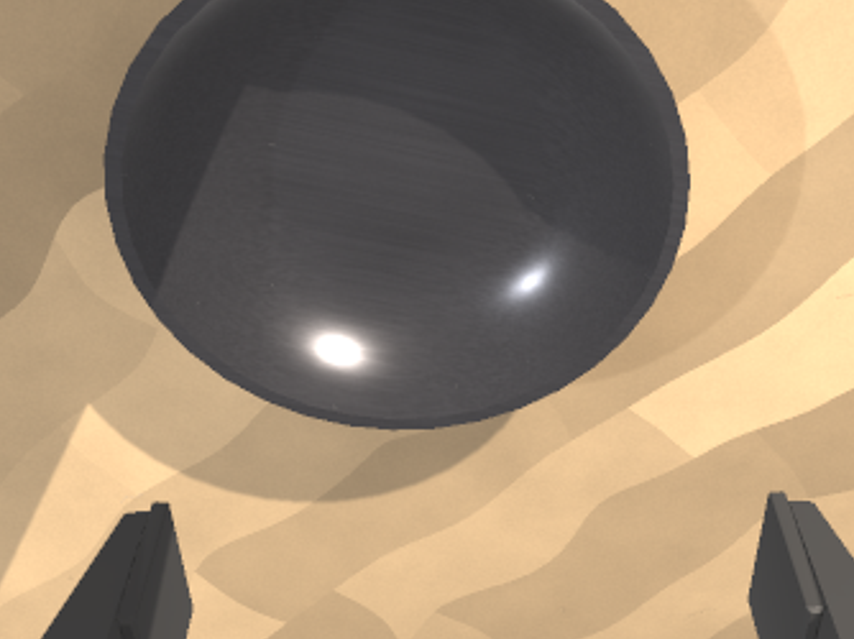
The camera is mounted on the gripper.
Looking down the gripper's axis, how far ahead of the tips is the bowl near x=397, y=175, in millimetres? ~118 millimetres
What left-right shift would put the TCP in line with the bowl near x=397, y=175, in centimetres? left 1.3 centimetres
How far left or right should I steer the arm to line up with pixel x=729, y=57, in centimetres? right 5.1 centimetres
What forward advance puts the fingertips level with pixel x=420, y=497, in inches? ~4.9 inches
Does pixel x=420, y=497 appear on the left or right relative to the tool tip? left
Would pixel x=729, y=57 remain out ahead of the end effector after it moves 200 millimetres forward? no
